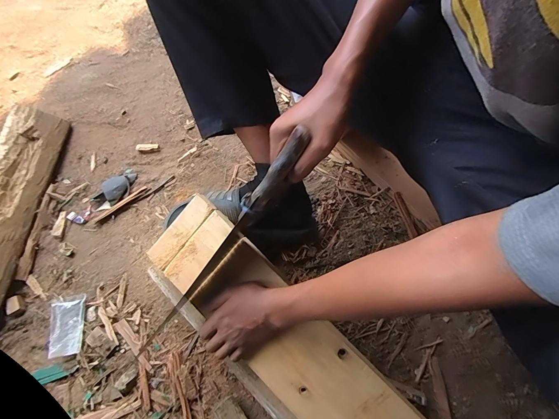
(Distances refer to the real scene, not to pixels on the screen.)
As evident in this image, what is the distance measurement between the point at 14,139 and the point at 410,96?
70.7cm

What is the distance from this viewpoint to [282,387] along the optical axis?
16.69 inches

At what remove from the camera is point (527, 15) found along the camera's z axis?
11.2 centimetres

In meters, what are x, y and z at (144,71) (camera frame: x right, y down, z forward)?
(-0.314, -0.320, 0.661)

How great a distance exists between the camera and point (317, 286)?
1.020ft

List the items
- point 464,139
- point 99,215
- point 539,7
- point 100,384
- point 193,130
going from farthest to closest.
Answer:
point 193,130 → point 99,215 → point 100,384 → point 464,139 → point 539,7

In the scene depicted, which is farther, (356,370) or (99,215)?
(99,215)

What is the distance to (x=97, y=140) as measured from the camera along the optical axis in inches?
24.34

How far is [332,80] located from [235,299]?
0.975 ft

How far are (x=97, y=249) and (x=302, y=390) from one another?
1.491 feet

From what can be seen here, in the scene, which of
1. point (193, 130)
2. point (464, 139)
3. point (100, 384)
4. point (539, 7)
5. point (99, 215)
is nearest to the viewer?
point (539, 7)

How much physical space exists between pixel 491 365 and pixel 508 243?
1.637 ft

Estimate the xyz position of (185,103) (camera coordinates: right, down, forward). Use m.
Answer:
(-0.212, -0.238, 0.642)

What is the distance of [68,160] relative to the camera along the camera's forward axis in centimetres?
60.3

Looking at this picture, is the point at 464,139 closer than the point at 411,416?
Yes

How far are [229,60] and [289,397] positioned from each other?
49.0 centimetres

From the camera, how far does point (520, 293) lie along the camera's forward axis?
0.561 feet

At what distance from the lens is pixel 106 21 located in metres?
0.690

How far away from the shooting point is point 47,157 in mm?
579

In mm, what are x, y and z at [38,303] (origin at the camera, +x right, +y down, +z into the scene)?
(-452, 176, 535)

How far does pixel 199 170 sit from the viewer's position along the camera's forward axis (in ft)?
1.981

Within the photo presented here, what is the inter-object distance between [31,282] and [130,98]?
0.424 metres

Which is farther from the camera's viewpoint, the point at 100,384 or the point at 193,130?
the point at 193,130
